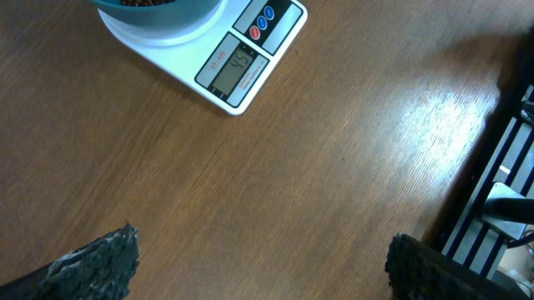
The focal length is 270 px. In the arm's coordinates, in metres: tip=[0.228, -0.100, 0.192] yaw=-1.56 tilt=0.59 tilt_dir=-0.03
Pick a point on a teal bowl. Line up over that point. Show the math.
Teal bowl: pixel (177, 13)
Where the gripper would land: (261, 206)
Error right in the picture ≈ -0.076 m
Error up in the picture ≈ 0.171 m
Picture right, in the arm's axes = (cos(yaw), sin(yaw)) = (cos(-1.56), sin(-1.56)) = (0.011, -1.000)
Picture up, in the arm's axes = (-sin(yaw), cos(yaw)) = (1.000, 0.011)
Move = error right × picture right + error up × picture up = -0.076 × (0.011, -1.000) + 0.171 × (1.000, 0.011) = (0.170, 0.078) m
Goal = tip + move = (0.228, -0.100) + (0.170, 0.078) = (0.398, -0.022) m
Length of the move = √(0.170² + 0.078²) = 0.187 m
Lined up already (within 0.02 m)? 0.187 ≥ 0.02, so no
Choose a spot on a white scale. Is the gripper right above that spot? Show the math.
White scale: pixel (221, 54)
Where the gripper would land: (261, 206)
Error right in the picture ≈ -0.045 m
Error up in the picture ≈ 0.164 m
Picture right, in the arm's axes = (cos(yaw), sin(yaw)) = (cos(-1.56), sin(-1.56)) = (0.011, -1.000)
Picture up, in the arm's axes = (-sin(yaw), cos(yaw)) = (1.000, 0.011)
Move = error right × picture right + error up × picture up = -0.045 × (0.011, -1.000) + 0.164 × (1.000, 0.011) = (0.164, 0.047) m
Goal = tip + move = (0.228, -0.100) + (0.164, 0.047) = (0.392, -0.053) m
Length of the move = √(0.164² + 0.047²) = 0.171 m
Lined up (within 0.02 m)? 0.171 ≥ 0.02, so no
